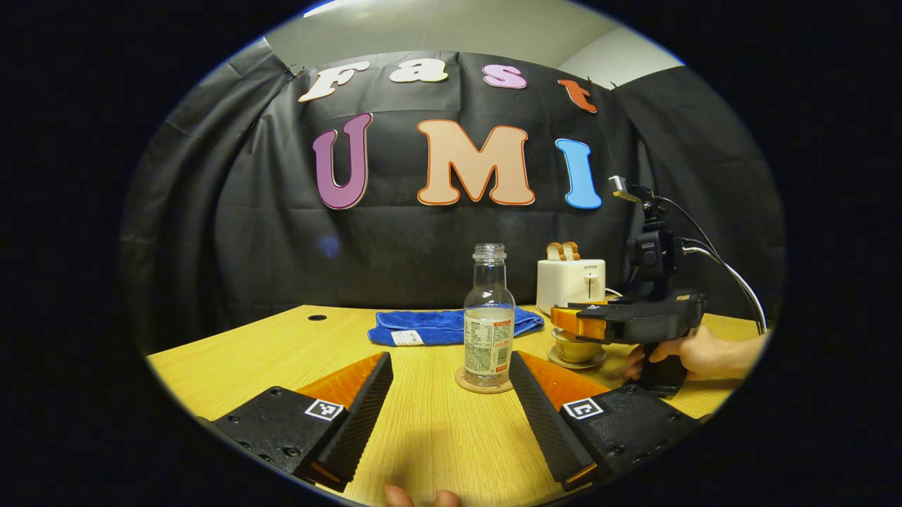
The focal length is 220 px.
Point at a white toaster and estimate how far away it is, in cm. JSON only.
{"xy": [571, 279], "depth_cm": 42.5}
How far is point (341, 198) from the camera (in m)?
0.52
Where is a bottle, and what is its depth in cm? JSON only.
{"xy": [490, 303], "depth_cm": 22.9}
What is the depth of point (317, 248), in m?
0.56
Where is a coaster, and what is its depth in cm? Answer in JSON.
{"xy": [502, 388], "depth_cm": 22.6}
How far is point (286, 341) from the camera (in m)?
0.33
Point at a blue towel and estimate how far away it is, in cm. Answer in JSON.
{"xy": [437, 326], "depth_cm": 42.1}
